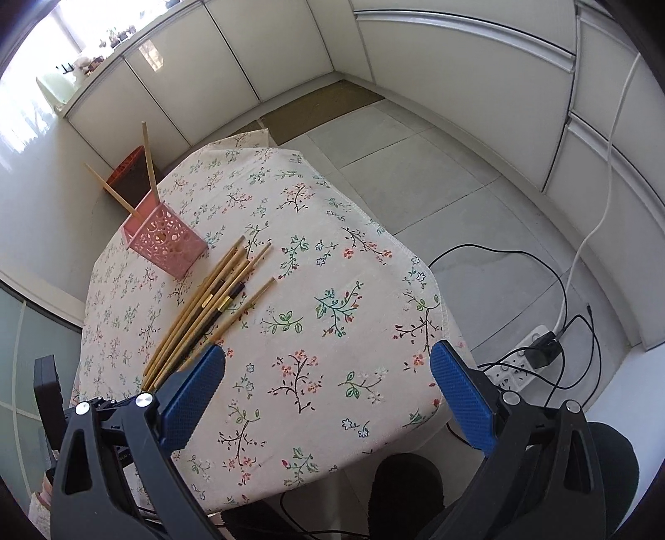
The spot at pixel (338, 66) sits 902 mm from the camera.
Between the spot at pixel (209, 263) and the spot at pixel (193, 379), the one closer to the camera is the spot at pixel (193, 379).
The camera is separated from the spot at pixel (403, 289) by 221 mm.
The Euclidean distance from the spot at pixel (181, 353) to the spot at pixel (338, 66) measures 1266 mm.
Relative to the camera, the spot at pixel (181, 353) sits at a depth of 254 mm.
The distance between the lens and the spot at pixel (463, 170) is 567 mm.
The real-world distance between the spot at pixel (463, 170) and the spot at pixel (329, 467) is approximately 687 mm.
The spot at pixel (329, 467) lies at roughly 165 mm from the camera.
